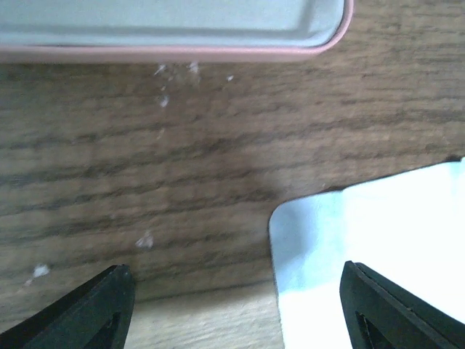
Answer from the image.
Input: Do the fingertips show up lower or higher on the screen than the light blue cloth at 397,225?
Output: Lower.
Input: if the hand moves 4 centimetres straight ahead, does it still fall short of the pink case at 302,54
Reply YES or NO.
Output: NO.
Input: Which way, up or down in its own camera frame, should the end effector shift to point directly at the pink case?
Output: Up.
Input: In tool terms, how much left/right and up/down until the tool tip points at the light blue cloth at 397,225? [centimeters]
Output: Right: 6.9 centimetres; up: 0.2 centimetres.
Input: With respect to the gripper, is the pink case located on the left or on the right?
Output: Right.
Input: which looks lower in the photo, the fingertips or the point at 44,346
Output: The point at 44,346.
